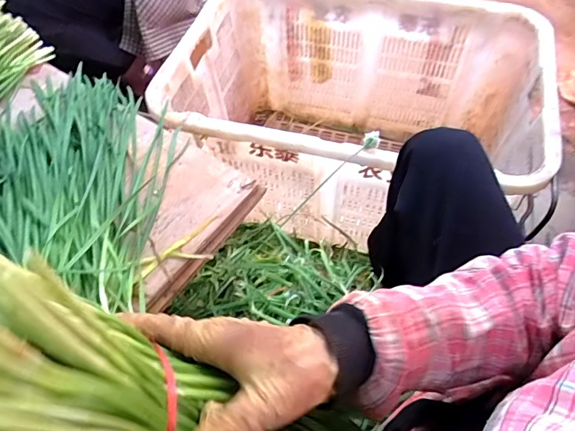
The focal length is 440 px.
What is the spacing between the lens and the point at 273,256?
0.697 meters

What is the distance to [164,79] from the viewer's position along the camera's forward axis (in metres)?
0.771

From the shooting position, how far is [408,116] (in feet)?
3.655

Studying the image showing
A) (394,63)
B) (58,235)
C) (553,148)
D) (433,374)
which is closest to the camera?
(433,374)

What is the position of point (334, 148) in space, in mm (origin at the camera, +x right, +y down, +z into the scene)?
(72, -101, 670)

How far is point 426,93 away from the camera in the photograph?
3.440 feet

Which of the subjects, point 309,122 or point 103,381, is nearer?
point 103,381

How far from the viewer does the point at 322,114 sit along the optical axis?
116.8 centimetres

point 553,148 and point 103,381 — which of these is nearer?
point 103,381

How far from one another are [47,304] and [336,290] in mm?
436

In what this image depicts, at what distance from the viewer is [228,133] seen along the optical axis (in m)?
0.701

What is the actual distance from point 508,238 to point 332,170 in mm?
282

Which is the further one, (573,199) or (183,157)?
(573,199)

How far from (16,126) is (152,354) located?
1.850 feet

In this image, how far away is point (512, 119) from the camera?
34.01 inches

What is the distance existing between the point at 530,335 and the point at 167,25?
943 mm

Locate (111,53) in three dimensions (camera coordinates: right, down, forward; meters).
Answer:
(-0.395, -0.364, 1.001)

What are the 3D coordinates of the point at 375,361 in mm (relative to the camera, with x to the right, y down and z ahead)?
(59, 98, 296)

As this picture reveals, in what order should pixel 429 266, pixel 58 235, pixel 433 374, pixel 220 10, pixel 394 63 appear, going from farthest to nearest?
pixel 394 63, pixel 220 10, pixel 429 266, pixel 58 235, pixel 433 374

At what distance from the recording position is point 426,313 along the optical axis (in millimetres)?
320

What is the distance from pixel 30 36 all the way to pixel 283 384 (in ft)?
2.459

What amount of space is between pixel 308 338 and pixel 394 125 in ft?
3.127

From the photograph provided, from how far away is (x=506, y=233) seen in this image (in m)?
0.531
